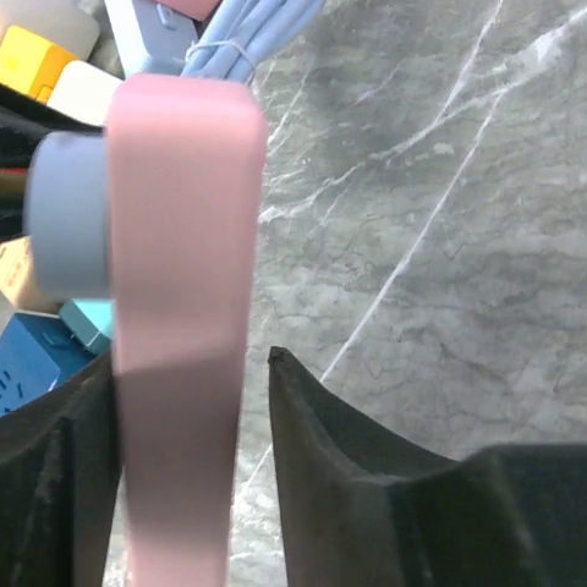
If the pink socket at (186, 129) were pushed directly away from the centre of the photo, which way would it move in the image, right or left?
1: left
2: right
1
If a second camera were placed far out along the first camera's view direction, facing back at it, which object would it see as closer, the pink socket at (186, 129) or the blue cube socket at (39, 357)?
1: the pink socket
2: the blue cube socket
2
Would denying that the blue cube socket at (39, 357) is to the left of the pink socket at (186, 129) be a mistake?
1: yes
2: no
1
If they were matching objects, which would take up fewer pixels in this wrist-camera shot, the pink socket at (186, 129) or the blue cube socket at (39, 357)?
1: the pink socket
2: the blue cube socket
2
